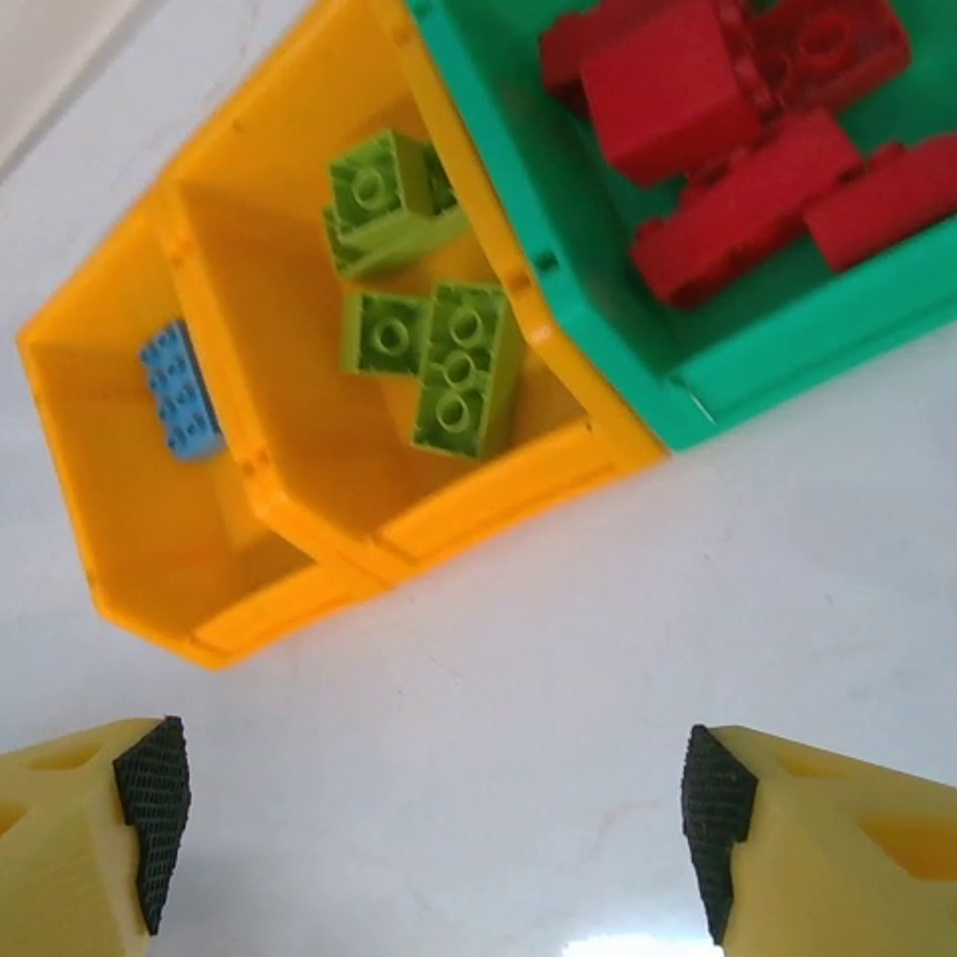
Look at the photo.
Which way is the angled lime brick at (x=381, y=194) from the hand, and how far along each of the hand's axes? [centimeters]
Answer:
2 centimeters left, 4 centimeters up and 23 centimeters forward from the fingertips.
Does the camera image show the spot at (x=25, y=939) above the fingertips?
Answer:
No.
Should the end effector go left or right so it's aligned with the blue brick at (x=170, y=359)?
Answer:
left
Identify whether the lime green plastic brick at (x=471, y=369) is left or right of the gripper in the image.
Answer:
Right, as far as I can tell.
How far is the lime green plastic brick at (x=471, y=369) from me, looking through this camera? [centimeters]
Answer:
29 centimeters.
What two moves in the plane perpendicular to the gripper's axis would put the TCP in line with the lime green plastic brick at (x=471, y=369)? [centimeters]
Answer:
To center the lime green plastic brick at (x=471, y=369) on the tool axis, the gripper moves 1 centimeter right and 2 centimeters down.
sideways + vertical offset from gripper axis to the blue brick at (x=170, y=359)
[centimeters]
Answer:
The in-plane displacement from the gripper axis to the blue brick at (x=170, y=359) amounts to 13 centimeters left and 5 centimeters down.
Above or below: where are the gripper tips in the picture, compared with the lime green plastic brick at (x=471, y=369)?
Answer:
The gripper tips appear below the lime green plastic brick at (x=471, y=369) in the picture.
